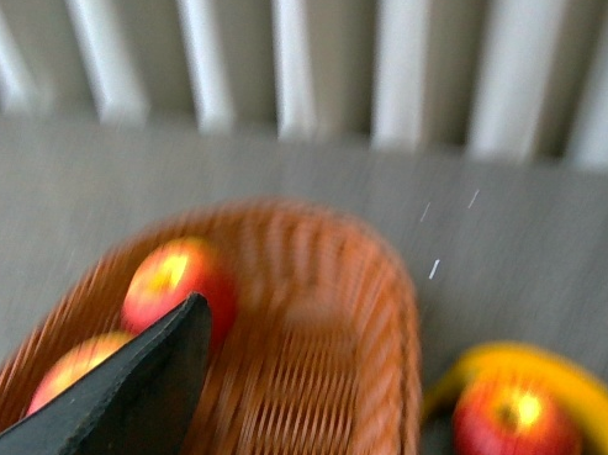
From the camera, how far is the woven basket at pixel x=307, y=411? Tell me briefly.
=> 30 centimeters or so.
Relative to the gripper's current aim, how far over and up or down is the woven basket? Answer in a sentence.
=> The offset is 4 centimeters to the left and 19 centimeters down.
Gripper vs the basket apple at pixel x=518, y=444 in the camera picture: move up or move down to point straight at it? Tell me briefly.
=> Direction: down.
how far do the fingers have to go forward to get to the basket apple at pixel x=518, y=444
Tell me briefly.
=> The basket apple at pixel x=518, y=444: 7 centimeters.
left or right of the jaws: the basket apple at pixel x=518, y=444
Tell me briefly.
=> Easy: right.
